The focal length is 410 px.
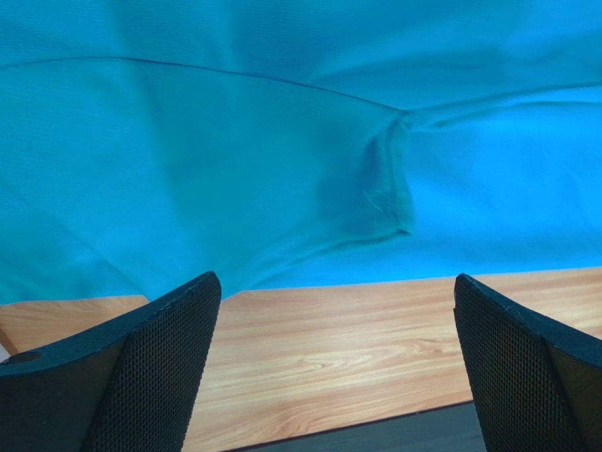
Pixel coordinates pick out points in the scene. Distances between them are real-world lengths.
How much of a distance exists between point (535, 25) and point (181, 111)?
0.164 meters

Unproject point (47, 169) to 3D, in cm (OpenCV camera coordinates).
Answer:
(-10.8, -2.4, 18.4)

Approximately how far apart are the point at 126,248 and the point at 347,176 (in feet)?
0.380

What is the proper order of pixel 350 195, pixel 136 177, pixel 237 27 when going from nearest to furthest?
pixel 237 27
pixel 136 177
pixel 350 195

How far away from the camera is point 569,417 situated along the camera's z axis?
70 millimetres

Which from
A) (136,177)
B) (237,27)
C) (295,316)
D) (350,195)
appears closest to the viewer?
(237,27)

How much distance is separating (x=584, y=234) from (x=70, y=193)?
0.298 meters

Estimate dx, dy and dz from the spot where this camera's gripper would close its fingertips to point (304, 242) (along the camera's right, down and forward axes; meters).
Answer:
(-0.011, -0.012, 0.075)

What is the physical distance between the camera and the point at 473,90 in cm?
19.0

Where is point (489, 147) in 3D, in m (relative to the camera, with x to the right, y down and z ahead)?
(0.101, -0.042, 0.209)

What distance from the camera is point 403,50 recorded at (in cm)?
17.6

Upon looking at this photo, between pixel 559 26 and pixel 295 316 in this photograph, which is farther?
pixel 295 316

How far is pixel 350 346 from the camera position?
277 millimetres

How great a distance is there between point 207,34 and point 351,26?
5.8 cm

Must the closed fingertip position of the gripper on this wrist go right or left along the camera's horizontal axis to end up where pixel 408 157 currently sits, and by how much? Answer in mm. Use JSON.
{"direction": "right", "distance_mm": 42}

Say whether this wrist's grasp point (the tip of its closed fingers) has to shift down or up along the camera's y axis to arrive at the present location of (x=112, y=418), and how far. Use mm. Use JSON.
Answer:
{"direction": "down", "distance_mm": 17}

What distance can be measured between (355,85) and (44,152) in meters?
0.136

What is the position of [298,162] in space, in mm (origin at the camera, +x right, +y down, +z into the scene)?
(-1, -31, 198)

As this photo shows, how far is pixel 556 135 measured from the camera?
21.0 cm

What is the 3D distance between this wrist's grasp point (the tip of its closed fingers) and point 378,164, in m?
0.081

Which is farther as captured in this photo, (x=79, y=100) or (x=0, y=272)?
(x=0, y=272)

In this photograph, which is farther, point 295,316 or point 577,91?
point 295,316

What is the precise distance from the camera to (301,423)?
1.036ft

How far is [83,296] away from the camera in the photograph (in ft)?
0.728

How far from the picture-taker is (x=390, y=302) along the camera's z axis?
260mm

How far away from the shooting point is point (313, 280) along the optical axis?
0.239m

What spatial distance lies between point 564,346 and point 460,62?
0.146 meters
